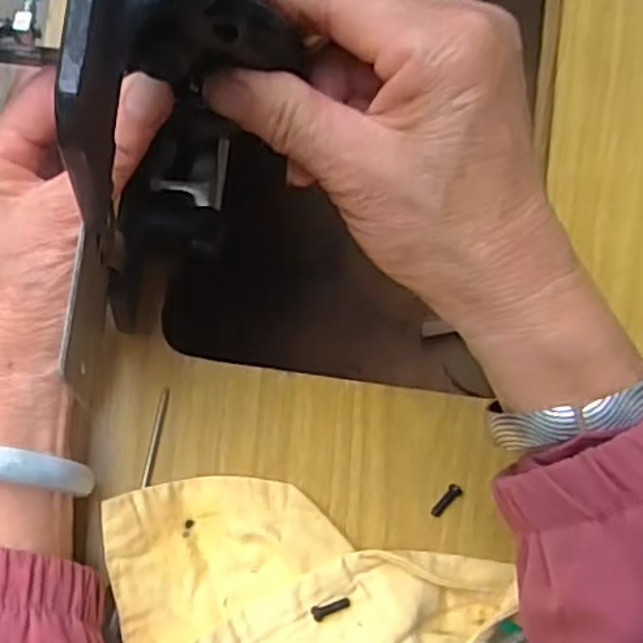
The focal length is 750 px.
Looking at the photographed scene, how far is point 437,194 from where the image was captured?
0.845ft

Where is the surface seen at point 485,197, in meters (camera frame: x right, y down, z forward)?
(0.048, -0.035, 0.259)

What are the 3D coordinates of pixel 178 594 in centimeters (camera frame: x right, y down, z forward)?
(-6.3, 12.2, 31.4)

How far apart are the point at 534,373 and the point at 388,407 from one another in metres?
0.111

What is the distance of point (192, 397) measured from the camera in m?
0.348

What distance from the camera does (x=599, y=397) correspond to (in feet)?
0.875

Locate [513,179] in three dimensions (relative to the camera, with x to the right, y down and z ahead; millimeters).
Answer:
(57, -41, 263)

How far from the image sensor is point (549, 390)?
269mm

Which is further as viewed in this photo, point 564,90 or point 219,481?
point 564,90

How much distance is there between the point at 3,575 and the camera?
249 mm

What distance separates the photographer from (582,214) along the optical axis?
42.5 cm

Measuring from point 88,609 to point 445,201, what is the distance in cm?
19.7

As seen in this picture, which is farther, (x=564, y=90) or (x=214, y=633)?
(x=564, y=90)

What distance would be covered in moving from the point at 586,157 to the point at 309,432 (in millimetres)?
202

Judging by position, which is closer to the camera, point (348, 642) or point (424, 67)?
point (424, 67)

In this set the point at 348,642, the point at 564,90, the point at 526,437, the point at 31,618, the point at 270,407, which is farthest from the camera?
the point at 564,90

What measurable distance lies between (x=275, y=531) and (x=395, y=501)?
0.205 ft

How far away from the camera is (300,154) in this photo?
0.897 feet

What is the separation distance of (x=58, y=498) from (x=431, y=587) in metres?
0.173

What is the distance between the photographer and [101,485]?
328mm

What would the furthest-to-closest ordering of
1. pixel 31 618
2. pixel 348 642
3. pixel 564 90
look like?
1. pixel 564 90
2. pixel 348 642
3. pixel 31 618

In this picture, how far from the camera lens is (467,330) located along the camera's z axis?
0.912 feet

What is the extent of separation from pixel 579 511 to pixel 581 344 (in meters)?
0.057
